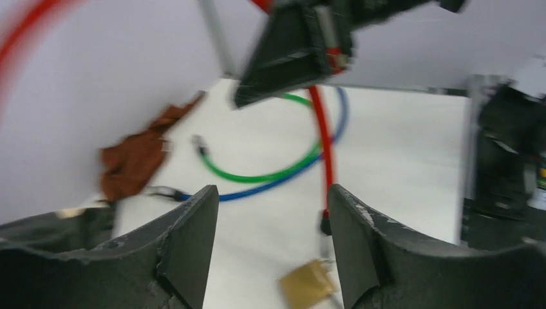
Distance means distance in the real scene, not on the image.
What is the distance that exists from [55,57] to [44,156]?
0.660 ft

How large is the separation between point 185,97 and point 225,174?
389 mm

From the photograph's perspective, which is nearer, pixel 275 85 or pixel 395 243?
pixel 395 243

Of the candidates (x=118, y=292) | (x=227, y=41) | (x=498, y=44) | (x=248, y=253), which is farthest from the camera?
(x=227, y=41)

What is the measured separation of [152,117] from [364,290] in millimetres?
783

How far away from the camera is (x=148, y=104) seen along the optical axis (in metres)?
0.745

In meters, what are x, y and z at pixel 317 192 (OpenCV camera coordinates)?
(0.072, 0.067, 0.499)

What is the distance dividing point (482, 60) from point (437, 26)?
13.1 cm

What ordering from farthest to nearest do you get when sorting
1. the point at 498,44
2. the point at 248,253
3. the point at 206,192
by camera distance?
the point at 498,44, the point at 248,253, the point at 206,192

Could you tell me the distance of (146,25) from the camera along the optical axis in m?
0.698

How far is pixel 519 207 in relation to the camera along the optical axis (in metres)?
0.394

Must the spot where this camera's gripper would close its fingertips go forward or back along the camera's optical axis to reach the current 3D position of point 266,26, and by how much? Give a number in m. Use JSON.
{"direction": "forward", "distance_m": 0.050}

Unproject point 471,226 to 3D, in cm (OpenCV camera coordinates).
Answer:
(28.1, 10.3, 39.8)

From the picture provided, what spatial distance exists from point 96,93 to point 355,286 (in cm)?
71.0

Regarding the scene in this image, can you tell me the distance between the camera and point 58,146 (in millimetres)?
578

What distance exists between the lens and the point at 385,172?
50.0cm

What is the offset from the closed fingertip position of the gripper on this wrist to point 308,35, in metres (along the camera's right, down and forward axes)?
(0.024, -0.105, 0.050)

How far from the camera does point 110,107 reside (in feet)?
2.161

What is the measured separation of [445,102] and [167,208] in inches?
24.78

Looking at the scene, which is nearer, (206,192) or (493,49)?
(206,192)

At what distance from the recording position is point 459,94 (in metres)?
0.628

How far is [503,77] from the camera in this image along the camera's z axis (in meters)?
0.627

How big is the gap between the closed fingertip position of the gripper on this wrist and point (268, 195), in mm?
375

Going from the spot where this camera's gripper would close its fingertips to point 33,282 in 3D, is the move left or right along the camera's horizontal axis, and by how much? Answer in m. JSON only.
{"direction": "left", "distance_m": 0.033}

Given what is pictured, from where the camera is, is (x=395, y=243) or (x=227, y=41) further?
(x=227, y=41)

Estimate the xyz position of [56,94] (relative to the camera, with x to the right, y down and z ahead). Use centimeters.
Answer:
(-45.0, -12.4, 56.1)

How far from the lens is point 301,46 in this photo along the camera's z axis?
0.669 feet
